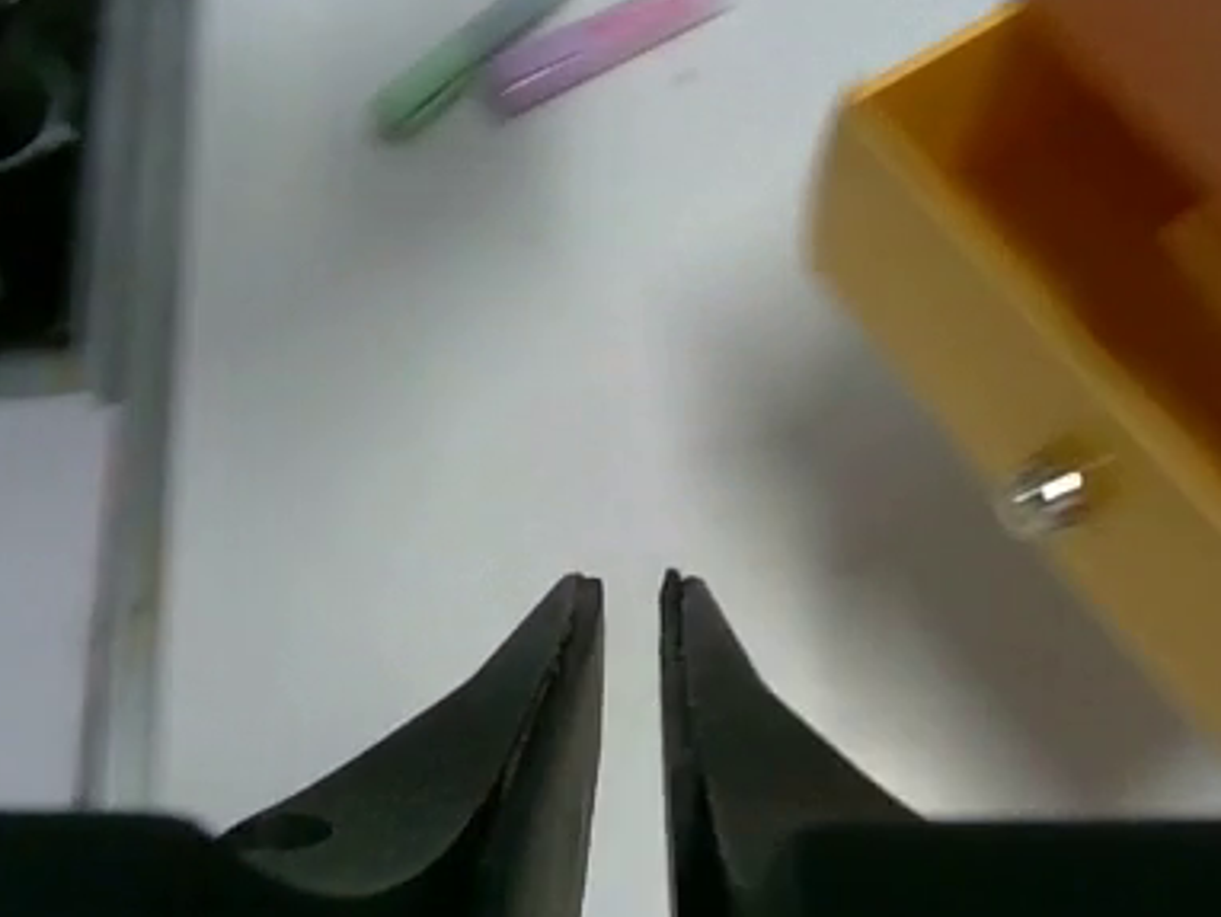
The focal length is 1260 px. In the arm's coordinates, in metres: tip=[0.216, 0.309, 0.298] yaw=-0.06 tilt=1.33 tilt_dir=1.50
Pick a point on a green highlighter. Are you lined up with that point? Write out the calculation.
Green highlighter: pixel (433, 84)
Going straight down, the gripper lands at: (635, 897)
Offset right in the picture ≈ -0.090 m
Offset up in the picture ≈ 0.317 m
Picture right, in the arm's axes = (cos(yaw), sin(yaw)) = (cos(-0.06), sin(-0.06)) = (0.998, -0.060)
Picture up, in the arm's axes = (-sin(yaw), cos(yaw)) = (0.060, 0.998)
Move = offset right · picture right + offset up · picture up = -0.090 · (0.998, -0.060) + 0.317 · (0.060, 0.998) = (-0.071, 0.322) m
Goal = tip + move = (0.216, 0.309) + (-0.071, 0.322) = (0.145, 0.631) m
Length of the move = √((-0.071)² + 0.322²) = 0.330 m
Lined up (within 0.02 m)? 0.330 ≥ 0.02, so no
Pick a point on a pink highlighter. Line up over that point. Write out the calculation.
Pink highlighter: pixel (538, 68)
Going straight down, the gripper lands at: (635, 897)
Offset right in the picture ≈ -0.047 m
Offset up in the picture ≈ 0.326 m
Picture right, in the arm's axes = (cos(yaw), sin(yaw)) = (cos(-0.06), sin(-0.06)) = (0.998, -0.060)
Picture up, in the arm's axes = (-sin(yaw), cos(yaw)) = (0.060, 0.998)
Move = offset right · picture right + offset up · picture up = -0.047 · (0.998, -0.060) + 0.326 · (0.060, 0.998) = (-0.027, 0.328) m
Goal = tip + move = (0.216, 0.309) + (-0.027, 0.328) = (0.189, 0.637) m
Length of the move = √((-0.027)² + 0.328²) = 0.329 m
Lined up before the move (within 0.02 m)? 0.329 ≥ 0.02, so no
